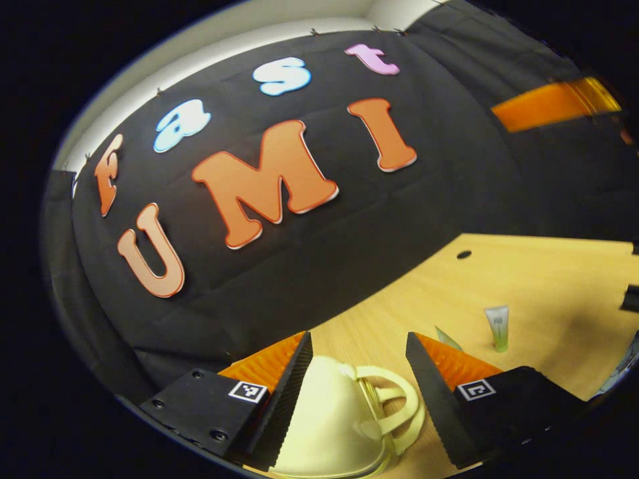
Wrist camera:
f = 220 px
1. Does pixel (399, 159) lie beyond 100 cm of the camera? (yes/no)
no
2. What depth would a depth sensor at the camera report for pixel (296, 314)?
63 cm
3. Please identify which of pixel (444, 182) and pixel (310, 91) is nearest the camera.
pixel (310, 91)
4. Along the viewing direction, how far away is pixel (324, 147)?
58 cm
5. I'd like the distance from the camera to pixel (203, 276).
58 cm
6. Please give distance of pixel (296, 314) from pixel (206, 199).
48 cm
